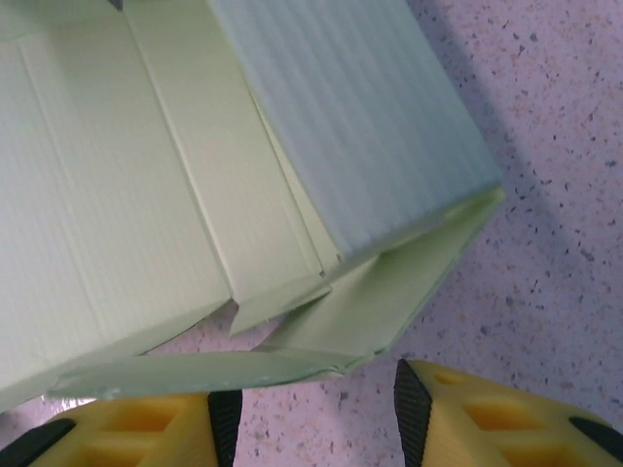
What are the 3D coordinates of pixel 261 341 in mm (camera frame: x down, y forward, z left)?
(43, 159, 22)

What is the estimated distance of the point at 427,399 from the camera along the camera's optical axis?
0.230 feet

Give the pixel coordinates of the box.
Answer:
(127, 176)

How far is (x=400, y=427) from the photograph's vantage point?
3.58 inches

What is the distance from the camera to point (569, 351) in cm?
16.8

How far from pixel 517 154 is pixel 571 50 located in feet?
0.206

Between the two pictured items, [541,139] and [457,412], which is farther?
[541,139]

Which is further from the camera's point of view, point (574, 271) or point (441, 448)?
point (574, 271)

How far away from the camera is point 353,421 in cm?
15.8

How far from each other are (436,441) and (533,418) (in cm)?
1.6

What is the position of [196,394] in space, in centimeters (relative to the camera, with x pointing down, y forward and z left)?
(3.0, 7.1, 2.2)

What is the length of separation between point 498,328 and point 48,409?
0.190 meters

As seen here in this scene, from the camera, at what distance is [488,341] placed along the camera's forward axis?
0.166m

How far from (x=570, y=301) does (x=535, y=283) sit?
1.8 cm

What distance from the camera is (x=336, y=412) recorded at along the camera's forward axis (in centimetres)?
15.8

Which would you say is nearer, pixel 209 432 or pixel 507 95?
pixel 209 432

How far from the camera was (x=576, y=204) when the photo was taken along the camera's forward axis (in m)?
0.177

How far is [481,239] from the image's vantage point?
0.172 metres
